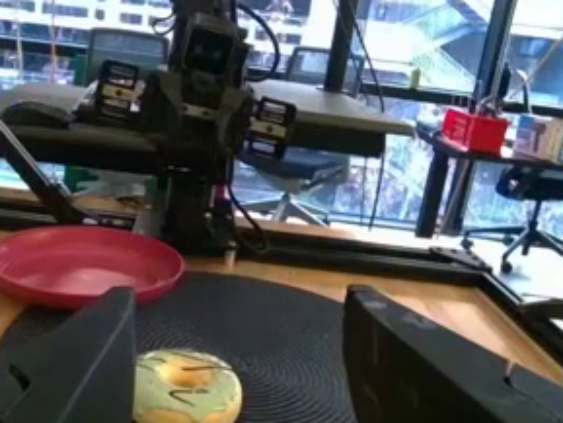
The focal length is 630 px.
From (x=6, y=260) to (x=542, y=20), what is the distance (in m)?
3.559

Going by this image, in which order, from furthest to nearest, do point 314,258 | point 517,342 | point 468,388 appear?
1. point 314,258
2. point 517,342
3. point 468,388

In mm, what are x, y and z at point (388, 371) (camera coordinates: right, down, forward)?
(14, 22, 89)

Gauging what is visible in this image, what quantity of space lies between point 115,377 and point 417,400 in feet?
0.130

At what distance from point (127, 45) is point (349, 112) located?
206.5cm

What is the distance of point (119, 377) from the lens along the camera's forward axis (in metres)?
0.087

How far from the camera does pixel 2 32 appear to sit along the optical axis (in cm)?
319.9

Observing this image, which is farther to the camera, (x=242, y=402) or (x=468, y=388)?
(x=242, y=402)

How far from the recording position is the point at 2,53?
322.4 cm

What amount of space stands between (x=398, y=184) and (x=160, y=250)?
2847 millimetres

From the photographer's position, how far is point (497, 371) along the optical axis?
0.078 meters

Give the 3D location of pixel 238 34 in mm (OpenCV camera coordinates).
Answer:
(-41, -162, 578)

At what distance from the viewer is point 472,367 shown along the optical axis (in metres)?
0.078

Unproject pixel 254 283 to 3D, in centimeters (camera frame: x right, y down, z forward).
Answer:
(-3.2, 7.8, 69.6)

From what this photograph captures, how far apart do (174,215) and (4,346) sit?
298 mm

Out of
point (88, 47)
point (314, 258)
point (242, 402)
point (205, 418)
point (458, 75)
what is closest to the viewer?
point (205, 418)

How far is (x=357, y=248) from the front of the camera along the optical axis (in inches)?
32.52

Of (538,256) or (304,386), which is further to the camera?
(538,256)

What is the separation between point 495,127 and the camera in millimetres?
2423

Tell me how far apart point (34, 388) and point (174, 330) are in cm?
50.5

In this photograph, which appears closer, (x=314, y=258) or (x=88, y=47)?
(x=314, y=258)

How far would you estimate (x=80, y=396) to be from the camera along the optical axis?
0.068 meters

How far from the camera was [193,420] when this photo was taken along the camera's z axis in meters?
0.408
